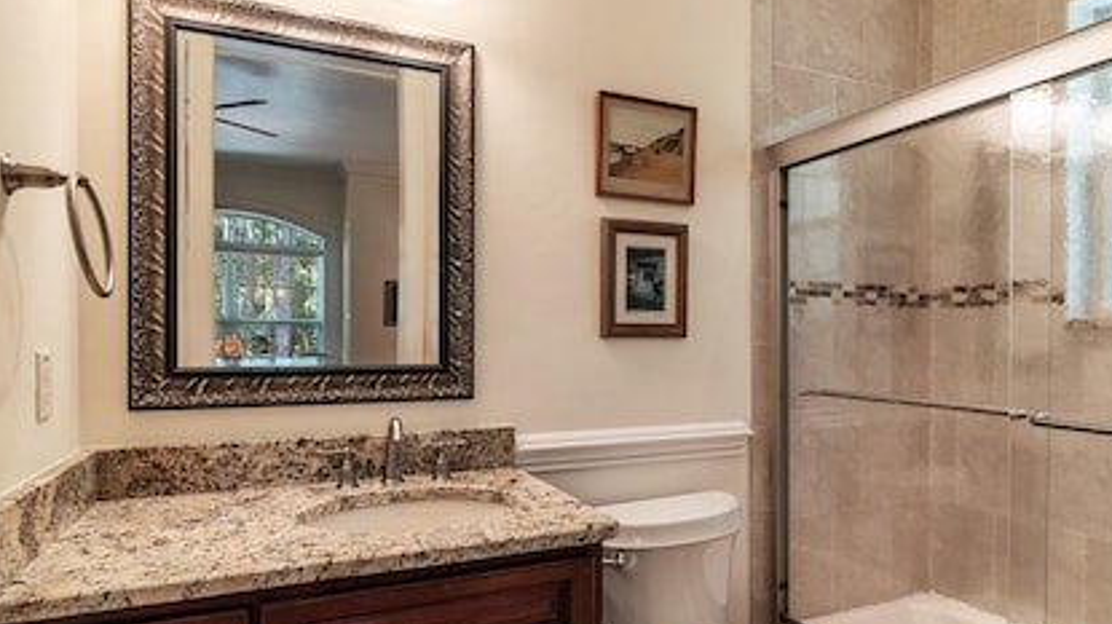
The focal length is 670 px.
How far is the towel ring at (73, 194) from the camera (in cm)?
100.9
